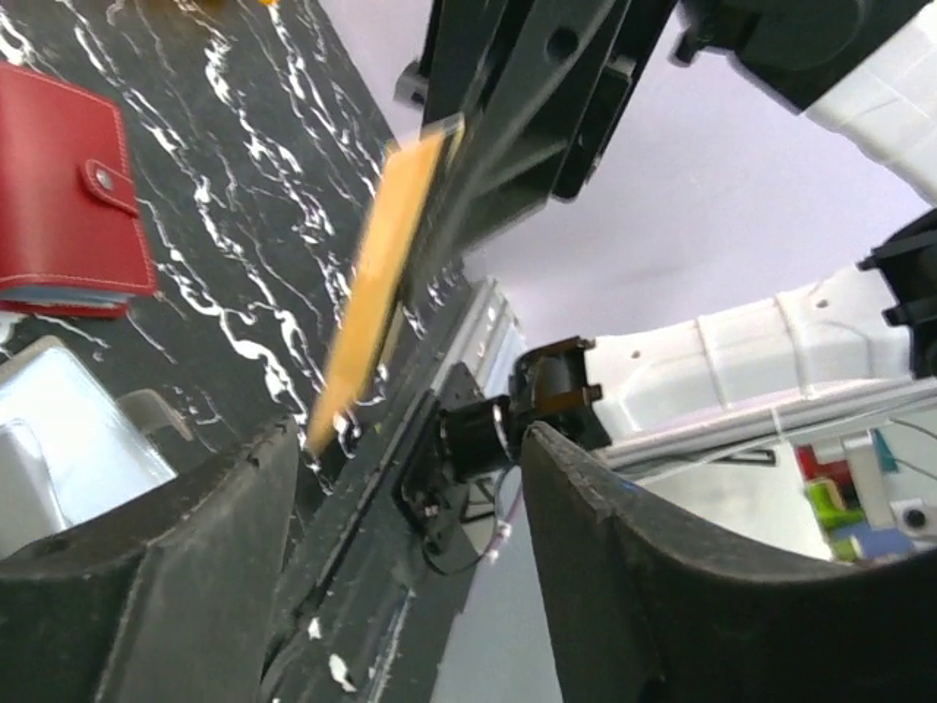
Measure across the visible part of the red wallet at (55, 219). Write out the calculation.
Actual span: about 11.0 cm
Edge pixels: (25, 69), (75, 313)
Span in pixels = sqrt((75 - 25)^2 + (313 - 69)^2) = 249 px
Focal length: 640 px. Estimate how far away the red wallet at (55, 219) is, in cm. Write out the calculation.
Distance = focal length * actual span / span in pixels = 640 * 11.0 / 249 = 28.3 cm
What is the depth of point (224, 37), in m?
0.479
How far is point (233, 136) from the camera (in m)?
0.447
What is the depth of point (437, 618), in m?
0.467
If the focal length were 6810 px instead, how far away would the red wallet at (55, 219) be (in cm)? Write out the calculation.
Distance = focal length * actual span / span in pixels = 6810 * 11.0 / 249 = 300.8 cm
